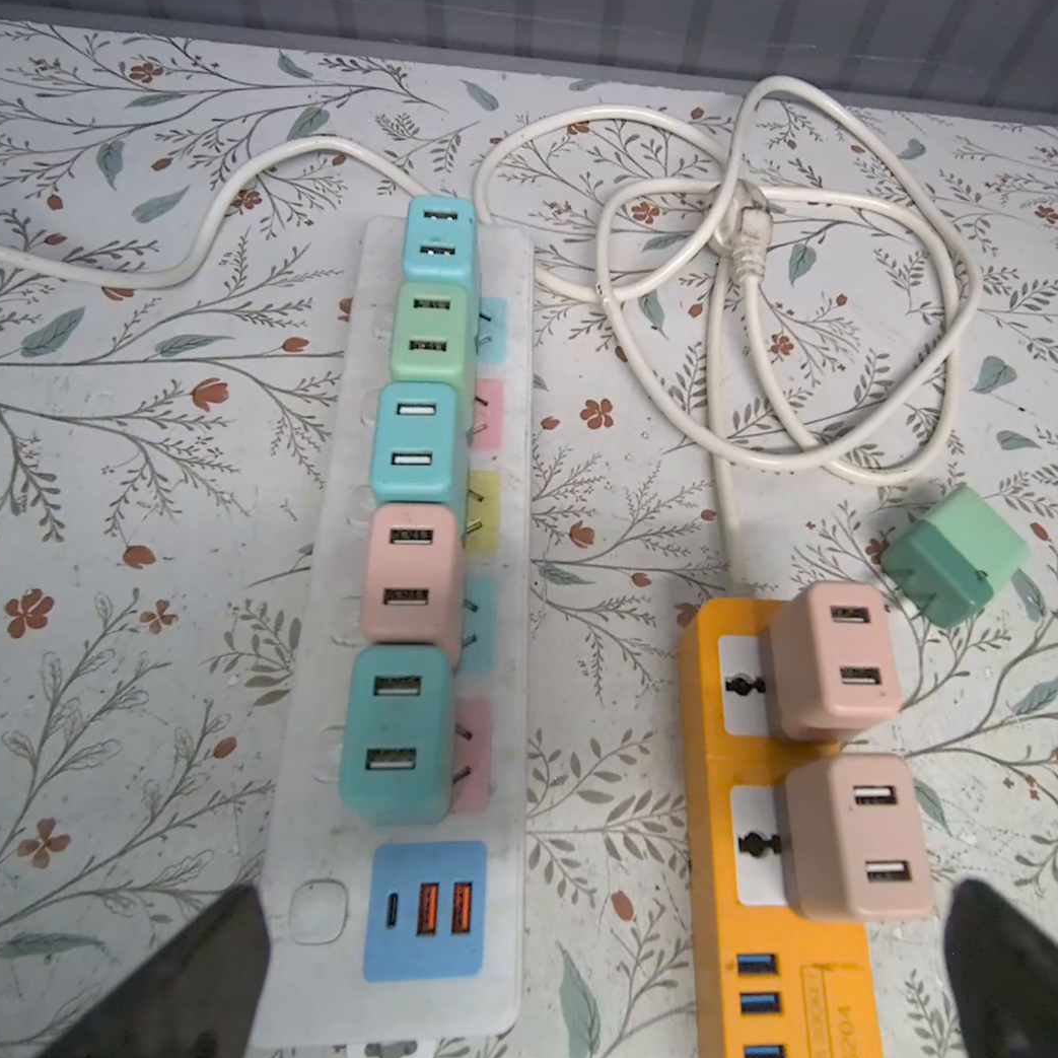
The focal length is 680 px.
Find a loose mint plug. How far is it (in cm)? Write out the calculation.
Pixel: (950, 555)
Endpoints: (913, 600), (998, 515)
Span in pixels = sqrt((998 - 913)**2 + (600 - 515)**2) = 120 px
Real span ~ 5.0 cm
Depth = focal length * real span / span in pixels = 680 * 5.0 / 120 = 28.3 cm
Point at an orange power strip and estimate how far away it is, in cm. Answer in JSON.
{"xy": [707, 748], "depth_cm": 23.5}
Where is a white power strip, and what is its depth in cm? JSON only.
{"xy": [306, 661], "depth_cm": 22.9}
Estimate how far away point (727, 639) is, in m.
0.25
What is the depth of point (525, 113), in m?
0.41
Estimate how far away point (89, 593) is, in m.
0.26
